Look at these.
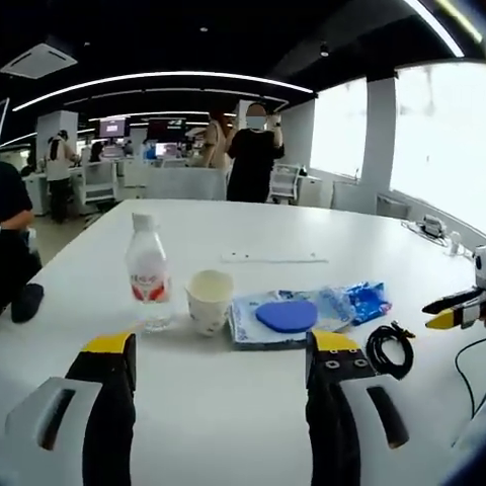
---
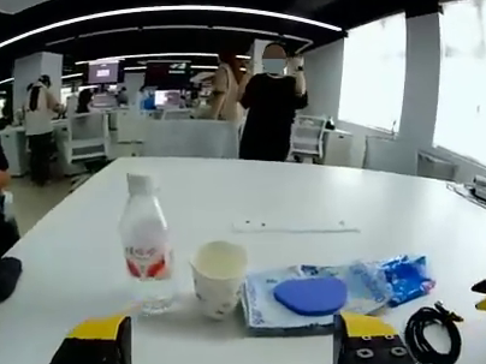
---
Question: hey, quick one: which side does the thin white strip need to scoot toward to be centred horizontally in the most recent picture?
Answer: right

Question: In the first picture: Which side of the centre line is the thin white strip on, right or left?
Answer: left

